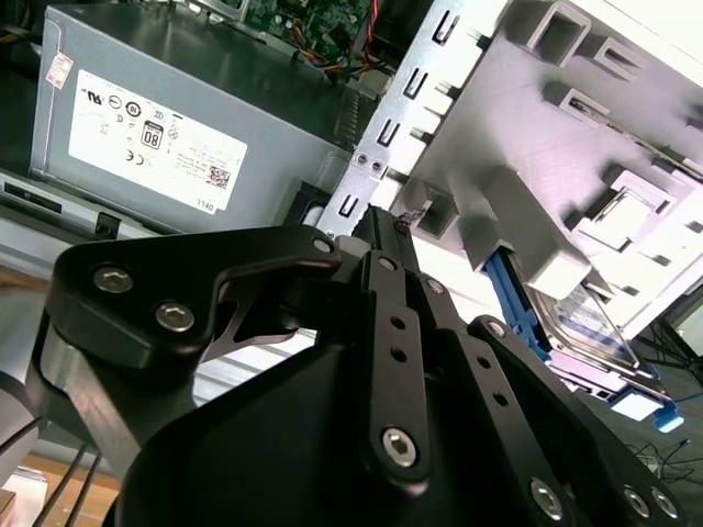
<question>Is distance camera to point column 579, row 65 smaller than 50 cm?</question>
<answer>yes</answer>
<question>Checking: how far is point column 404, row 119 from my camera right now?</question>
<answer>Depth: 18 cm.</answer>
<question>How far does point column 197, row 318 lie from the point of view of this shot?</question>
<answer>Around 8 cm.</answer>
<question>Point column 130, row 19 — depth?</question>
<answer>21 cm from the camera.</answer>
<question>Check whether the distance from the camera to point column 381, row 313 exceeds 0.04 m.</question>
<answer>yes</answer>
